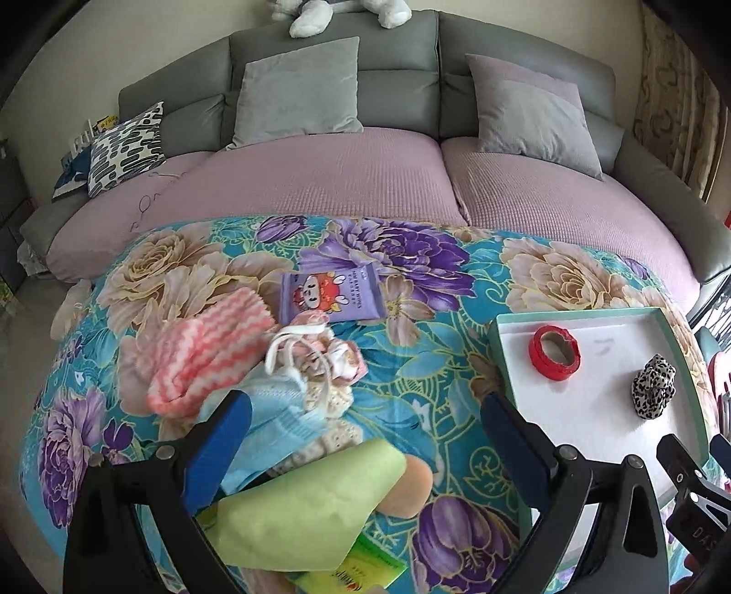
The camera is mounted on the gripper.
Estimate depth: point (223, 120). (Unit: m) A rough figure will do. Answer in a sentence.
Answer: Measured from the camera, point (223, 120) is 0.78 metres away.
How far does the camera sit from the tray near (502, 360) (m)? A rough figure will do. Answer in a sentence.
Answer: Judging by eye, the tray near (502, 360) is 0.21 metres from the camera.
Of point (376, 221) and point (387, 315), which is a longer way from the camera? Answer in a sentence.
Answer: From the camera's viewpoint, the farther of point (376, 221) and point (387, 315) is point (376, 221).
